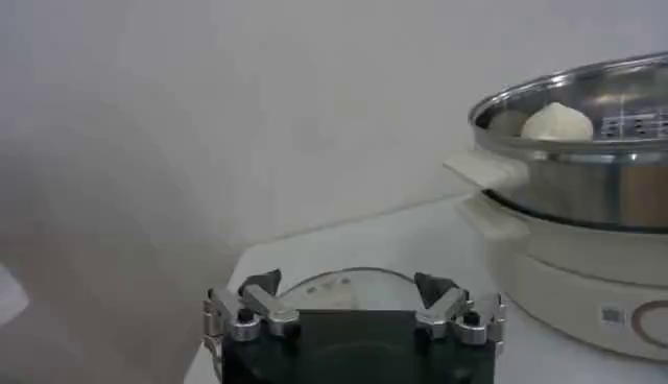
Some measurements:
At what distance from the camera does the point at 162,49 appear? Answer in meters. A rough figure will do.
0.61 m

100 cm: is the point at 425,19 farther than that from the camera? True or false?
false

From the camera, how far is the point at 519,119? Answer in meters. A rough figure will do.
0.45 m

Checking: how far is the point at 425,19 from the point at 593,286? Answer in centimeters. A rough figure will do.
46 cm

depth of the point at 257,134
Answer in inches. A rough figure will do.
26 in

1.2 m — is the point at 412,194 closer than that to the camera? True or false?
true

